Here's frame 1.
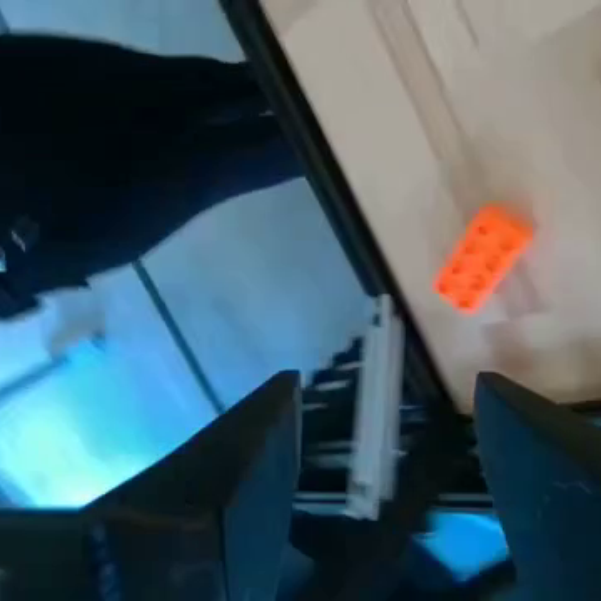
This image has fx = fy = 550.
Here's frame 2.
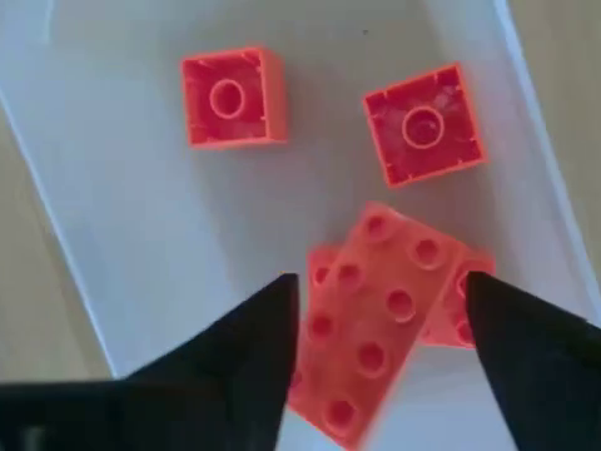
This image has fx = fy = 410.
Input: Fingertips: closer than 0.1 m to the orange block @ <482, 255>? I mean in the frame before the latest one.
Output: no
